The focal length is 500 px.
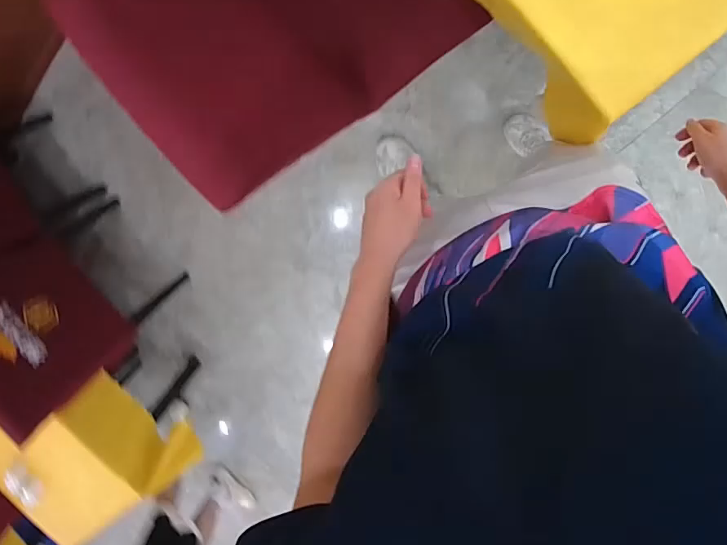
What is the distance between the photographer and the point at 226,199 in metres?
0.544

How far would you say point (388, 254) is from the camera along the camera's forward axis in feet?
1.740

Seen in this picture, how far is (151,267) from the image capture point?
5.464 feet

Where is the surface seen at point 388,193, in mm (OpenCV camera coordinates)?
(28, -89, 561)

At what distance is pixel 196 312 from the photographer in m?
1.766

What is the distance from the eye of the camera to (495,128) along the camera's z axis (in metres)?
1.336

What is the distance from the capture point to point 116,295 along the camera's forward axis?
63.30 inches

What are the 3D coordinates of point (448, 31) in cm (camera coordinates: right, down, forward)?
(15.2, -46.1, 87.0)

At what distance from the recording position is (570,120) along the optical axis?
2.667 feet

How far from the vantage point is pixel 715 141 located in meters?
0.479

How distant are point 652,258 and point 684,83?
3.833ft

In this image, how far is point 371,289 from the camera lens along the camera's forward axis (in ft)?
1.694

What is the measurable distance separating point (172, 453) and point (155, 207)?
0.829 metres

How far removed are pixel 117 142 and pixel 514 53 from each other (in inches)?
53.46

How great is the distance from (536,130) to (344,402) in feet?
3.497

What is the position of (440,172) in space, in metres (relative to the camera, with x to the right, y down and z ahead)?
(0.223, -0.293, 1.438)
